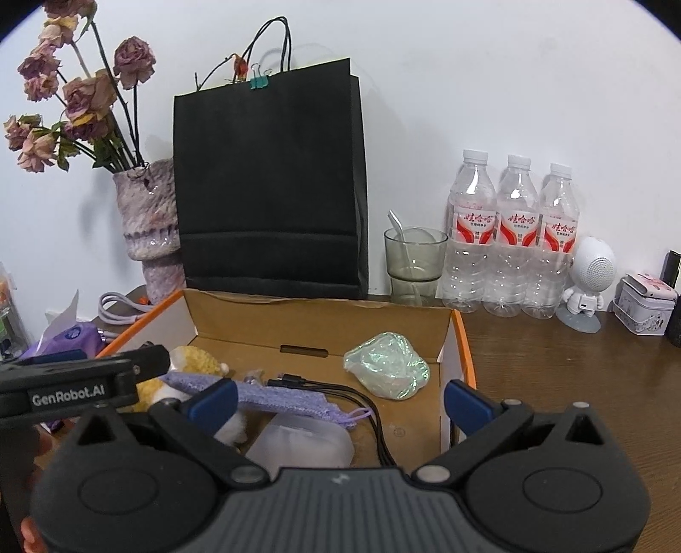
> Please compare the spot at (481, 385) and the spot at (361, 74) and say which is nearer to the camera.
the spot at (481, 385)
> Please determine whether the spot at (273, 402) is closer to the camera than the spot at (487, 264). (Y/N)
Y
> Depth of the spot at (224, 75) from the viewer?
around 0.374 metres
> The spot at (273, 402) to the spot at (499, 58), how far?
around 0.496 metres
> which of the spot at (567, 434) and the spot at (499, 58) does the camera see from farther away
the spot at (499, 58)
